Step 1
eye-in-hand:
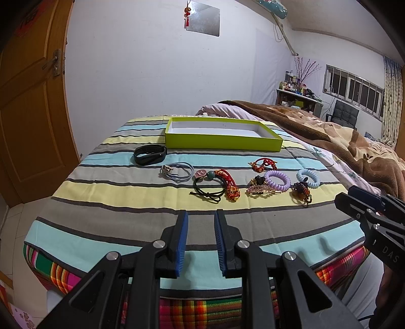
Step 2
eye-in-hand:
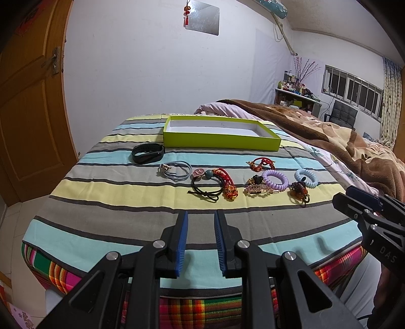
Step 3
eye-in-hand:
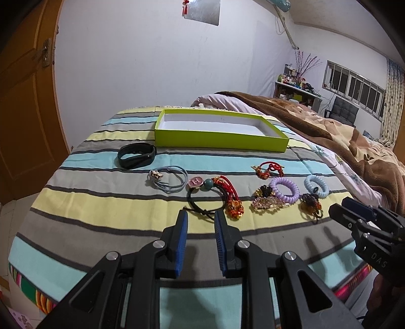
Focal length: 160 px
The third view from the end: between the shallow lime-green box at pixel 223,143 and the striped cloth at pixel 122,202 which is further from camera The shallow lime-green box.
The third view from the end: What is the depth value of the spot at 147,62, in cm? ~100.3 cm.
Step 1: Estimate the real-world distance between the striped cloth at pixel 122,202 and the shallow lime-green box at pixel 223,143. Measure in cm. ~23.2 cm.
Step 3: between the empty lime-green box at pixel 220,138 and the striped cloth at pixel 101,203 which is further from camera The empty lime-green box.
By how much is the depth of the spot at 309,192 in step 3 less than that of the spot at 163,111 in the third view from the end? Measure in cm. 112.1 cm.
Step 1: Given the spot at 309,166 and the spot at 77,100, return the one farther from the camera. The spot at 77,100.
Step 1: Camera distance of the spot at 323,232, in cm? ~15.3 cm.
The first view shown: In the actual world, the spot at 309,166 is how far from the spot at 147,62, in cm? ~135.1 cm.
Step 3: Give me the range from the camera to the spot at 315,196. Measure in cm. ~17.7 cm.
